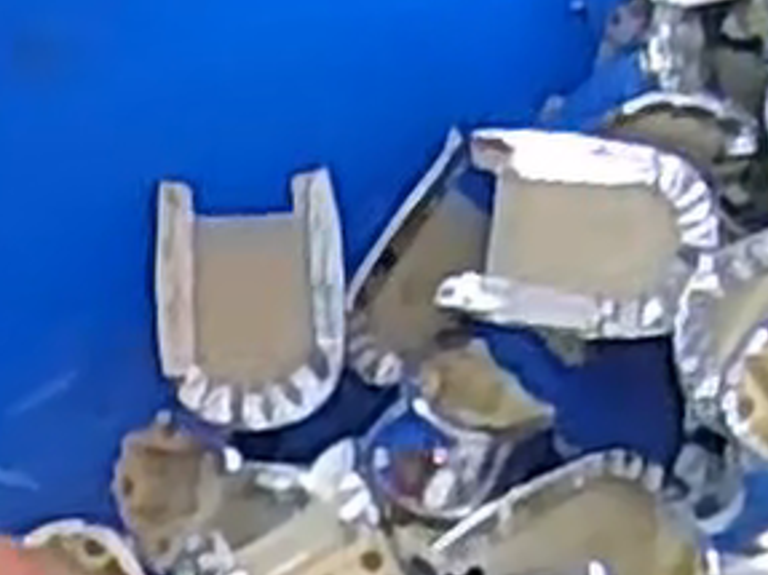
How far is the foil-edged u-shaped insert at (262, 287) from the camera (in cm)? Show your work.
Opposite edges: (296, 175), (294, 426)
True span ≈ 5.4 cm
Span in pixels = √((296 - 294)² + (426 - 175)²) = 251 px
Focal length ≈ 2070 px
Distance from the camera = focal length × true span / span in pixels = 2070 × 5.4 / 251 = 44.5 cm
